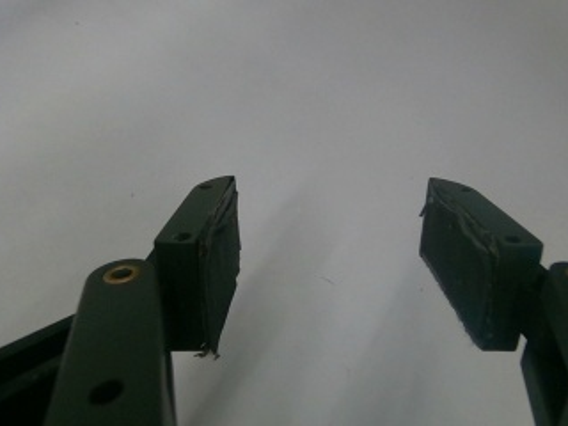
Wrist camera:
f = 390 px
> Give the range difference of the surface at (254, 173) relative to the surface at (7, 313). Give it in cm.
3.6 centimetres.
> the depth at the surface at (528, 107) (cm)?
20.8 centimetres.
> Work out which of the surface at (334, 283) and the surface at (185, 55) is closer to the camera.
The surface at (334, 283).
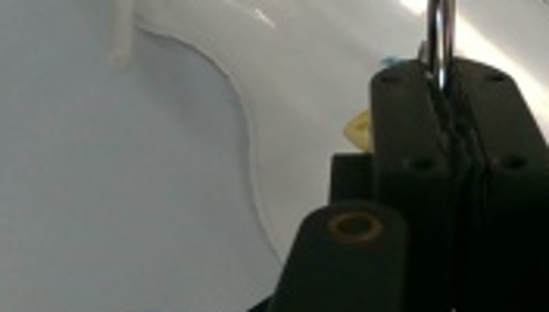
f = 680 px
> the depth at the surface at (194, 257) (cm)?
32.8 centimetres.
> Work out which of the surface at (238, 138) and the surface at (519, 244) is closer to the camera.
The surface at (519, 244).
